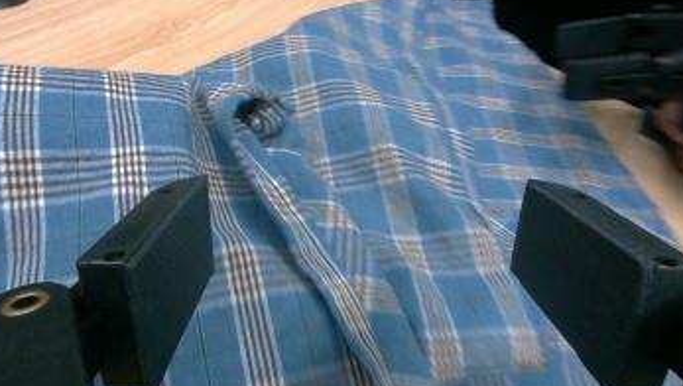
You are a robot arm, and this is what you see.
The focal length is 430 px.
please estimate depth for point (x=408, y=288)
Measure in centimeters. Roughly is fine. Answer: Estimated at 17 centimeters.
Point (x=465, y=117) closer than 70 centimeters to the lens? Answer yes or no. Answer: Yes.
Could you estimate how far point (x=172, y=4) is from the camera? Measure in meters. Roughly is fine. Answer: Close to 0.31 meters.
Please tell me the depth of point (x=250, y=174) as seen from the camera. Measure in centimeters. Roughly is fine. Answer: 16 centimeters, roughly.
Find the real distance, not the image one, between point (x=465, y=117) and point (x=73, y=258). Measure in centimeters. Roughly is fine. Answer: My estimate is 24 centimeters.
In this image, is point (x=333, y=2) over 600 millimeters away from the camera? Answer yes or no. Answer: No.
